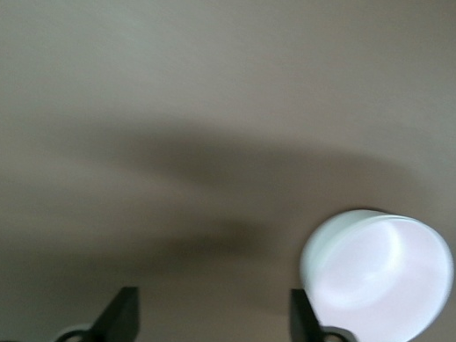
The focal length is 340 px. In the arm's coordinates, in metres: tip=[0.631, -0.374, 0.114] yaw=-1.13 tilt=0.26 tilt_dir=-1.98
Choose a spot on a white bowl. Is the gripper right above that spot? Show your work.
White bowl: at (378, 269)
Spot straight below the gripper: (196, 205)
Offset right in the picture ≈ 0.166 m
Offset up in the picture ≈ -0.074 m
Picture right, in the arm's axes = (cos(yaw), sin(yaw)) = (cos(-1.13), sin(-1.13)) = (0.427, -0.904)
Picture up, in the arm's axes = (-sin(yaw), cos(yaw)) = (0.904, 0.427)
Move = offset right · picture right + offset up · picture up = 0.166 · (0.427, -0.904) + (-0.074) · (0.904, 0.427) = (0.004, -0.182) m
New position = tip + move = (0.631, -0.374) + (0.004, -0.182) = (0.635, -0.556) m
Distance to move = √(0.004² + (-0.182)²) = 0.182 m
Lined up (within 0.02 m)? 0.182 ≥ 0.02, so no
